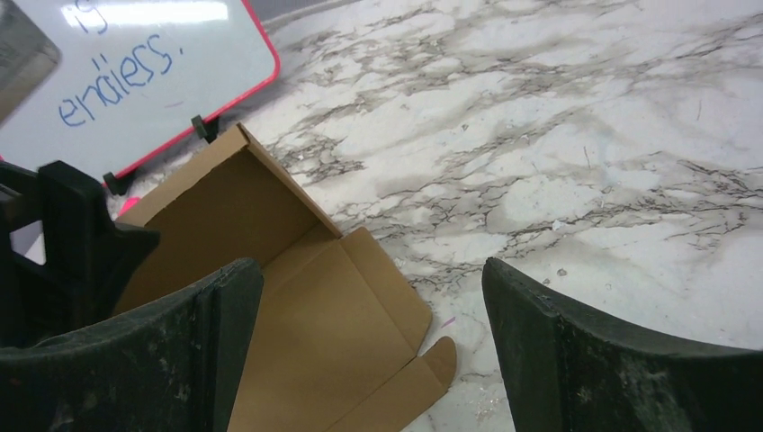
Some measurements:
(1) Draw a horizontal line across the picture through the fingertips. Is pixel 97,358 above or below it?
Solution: Below
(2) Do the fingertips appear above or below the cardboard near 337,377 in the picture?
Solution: Above
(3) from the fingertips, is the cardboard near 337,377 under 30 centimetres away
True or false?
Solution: True
